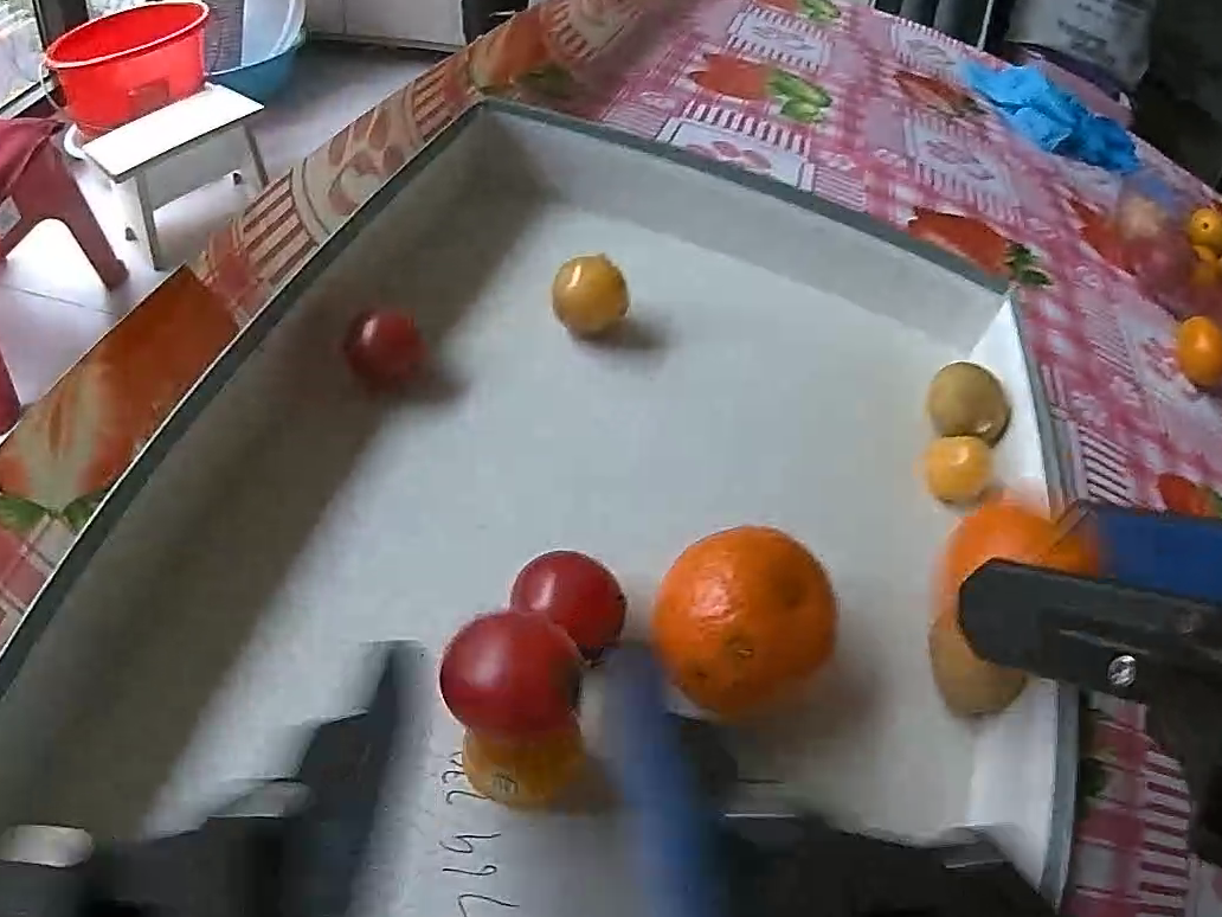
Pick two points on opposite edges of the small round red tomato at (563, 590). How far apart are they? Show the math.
True span ≈ 2.3 cm
Edges: (526, 565), (621, 629)
Span in pixels = √((621 - 526)² + (629 - 565)²) = 115 px
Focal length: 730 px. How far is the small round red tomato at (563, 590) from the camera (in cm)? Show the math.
Distance from the camera = focal length · true span / span in pixels = 730 · 2.3 / 115 = 14.6 cm
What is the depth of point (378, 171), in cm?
24.5
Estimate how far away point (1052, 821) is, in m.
0.111
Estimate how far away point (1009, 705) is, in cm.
14.4
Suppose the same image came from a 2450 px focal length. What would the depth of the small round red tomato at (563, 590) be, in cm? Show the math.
Distance from the camera = focal length · true span / span in pixels = 2450 · 2.3 / 115 = 49.0 cm
